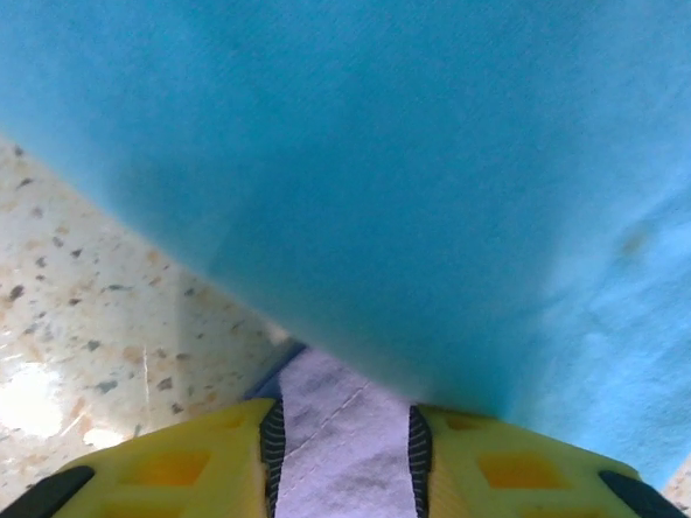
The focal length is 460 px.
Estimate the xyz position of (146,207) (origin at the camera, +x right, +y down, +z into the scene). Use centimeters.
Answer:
(-3.5, -0.9, 7.9)

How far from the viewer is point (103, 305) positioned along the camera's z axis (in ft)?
0.271

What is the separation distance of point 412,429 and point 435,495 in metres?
0.019

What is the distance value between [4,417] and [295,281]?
61 millimetres

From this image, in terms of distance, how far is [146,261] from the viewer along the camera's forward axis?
82mm

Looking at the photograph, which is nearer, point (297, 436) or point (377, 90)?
point (377, 90)

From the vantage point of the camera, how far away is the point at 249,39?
0.230 ft

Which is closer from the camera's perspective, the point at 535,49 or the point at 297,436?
the point at 535,49

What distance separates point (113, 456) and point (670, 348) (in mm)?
106

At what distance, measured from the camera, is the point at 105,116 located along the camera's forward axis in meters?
0.071

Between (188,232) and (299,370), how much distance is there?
3.6 cm

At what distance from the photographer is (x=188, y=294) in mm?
86

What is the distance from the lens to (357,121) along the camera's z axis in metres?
0.077

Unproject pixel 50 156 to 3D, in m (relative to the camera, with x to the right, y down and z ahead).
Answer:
(-0.049, -0.017, 0.074)

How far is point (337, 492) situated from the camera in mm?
104

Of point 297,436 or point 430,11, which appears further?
point 297,436

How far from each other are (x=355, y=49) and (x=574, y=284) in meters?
0.061

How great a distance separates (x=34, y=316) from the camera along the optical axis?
0.265ft

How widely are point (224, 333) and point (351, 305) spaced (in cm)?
2.6

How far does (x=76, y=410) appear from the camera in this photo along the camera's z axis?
3.42 inches

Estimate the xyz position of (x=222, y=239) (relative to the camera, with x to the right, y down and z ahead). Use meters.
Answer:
(-0.022, -0.004, 0.082)
